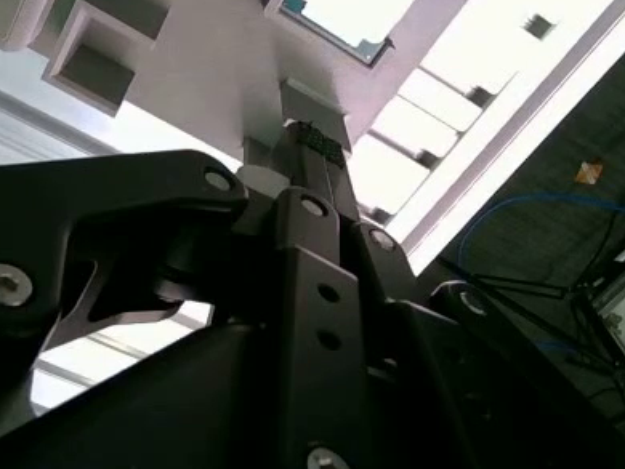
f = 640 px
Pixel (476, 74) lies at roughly 30 cm from the camera.
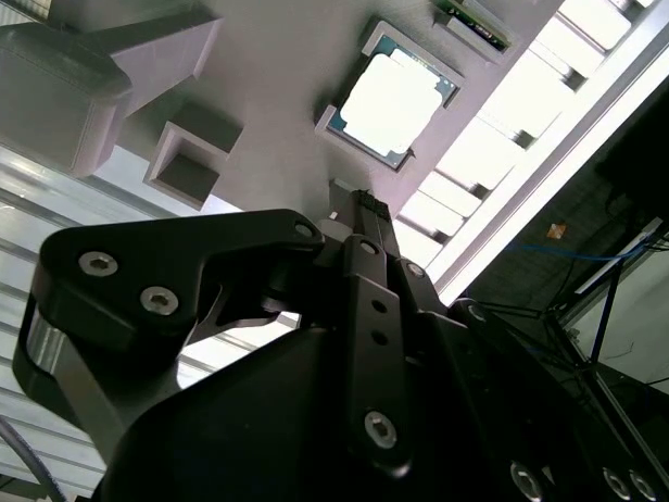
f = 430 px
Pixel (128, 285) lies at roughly 7 cm from the camera.
